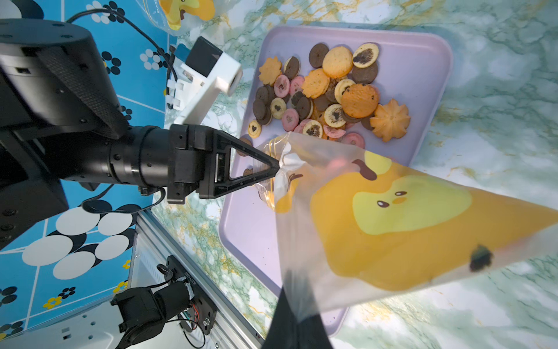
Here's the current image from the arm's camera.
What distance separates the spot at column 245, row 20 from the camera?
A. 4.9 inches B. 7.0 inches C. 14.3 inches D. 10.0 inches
C. 14.3 inches
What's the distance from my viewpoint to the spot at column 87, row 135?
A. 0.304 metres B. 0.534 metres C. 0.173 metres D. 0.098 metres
C. 0.173 metres
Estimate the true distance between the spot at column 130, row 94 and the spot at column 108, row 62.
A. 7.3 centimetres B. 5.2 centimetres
A. 7.3 centimetres
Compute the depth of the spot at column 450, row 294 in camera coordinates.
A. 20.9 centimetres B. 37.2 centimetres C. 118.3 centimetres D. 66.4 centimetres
A. 20.9 centimetres
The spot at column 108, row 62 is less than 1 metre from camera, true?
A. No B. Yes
B. Yes
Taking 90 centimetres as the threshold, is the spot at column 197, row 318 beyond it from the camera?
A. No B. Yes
A. No
